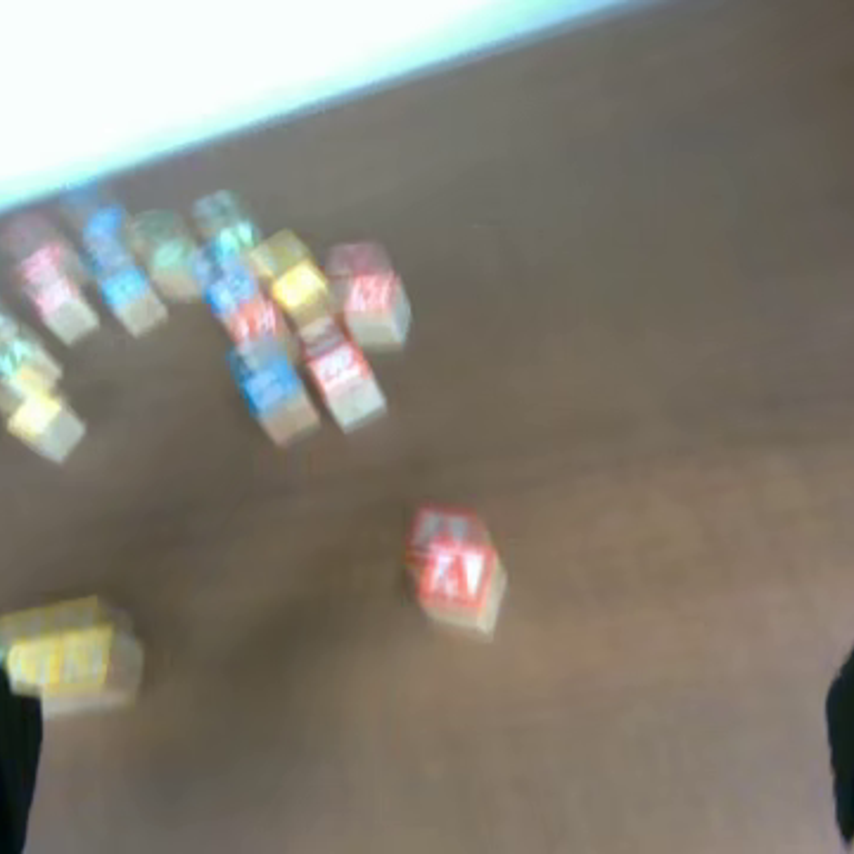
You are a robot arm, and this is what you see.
How wide is the ladybird-marked cube at [456, 568], so I know how far to open the claw? A rough figure will do.
Answer: 47 mm
Estimate how far from the lens the ladybird-marked cube at [456, 568] is. A rough figure will do.
Answer: 342 mm
